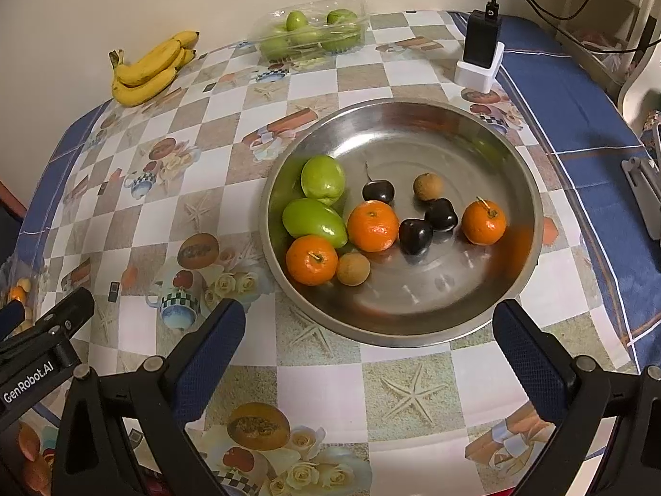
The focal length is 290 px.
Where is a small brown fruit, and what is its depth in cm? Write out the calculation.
Pixel: (353, 269)
Endpoints: (349, 286), (357, 253)
Apparent span = sqrt((357 - 349)^2 + (286 - 253)^2) = 34 px
Actual span ≈ 2.6 cm
Distance = focal length * actual span / apparent span = 290 * 2.6 / 34 = 22.2 cm
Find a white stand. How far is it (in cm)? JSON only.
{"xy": [473, 77], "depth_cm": 32.4}
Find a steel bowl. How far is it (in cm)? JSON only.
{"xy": [435, 297], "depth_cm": 21.9}
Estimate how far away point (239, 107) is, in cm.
36.0
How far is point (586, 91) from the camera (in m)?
0.334
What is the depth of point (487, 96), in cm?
33.1
